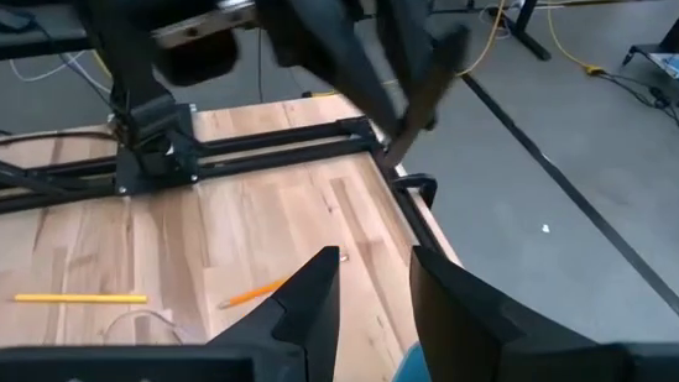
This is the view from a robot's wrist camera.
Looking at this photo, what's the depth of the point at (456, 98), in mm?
Approx. 2562 mm
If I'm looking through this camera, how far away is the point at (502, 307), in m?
Approx. 0.071 m
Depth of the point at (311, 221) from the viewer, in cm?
Approx. 63.8 cm
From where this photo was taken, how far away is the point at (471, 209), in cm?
Approx. 193.4 cm
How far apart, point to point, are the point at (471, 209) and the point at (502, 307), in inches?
Approx. 77.2 in
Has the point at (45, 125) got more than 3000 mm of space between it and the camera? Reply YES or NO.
NO
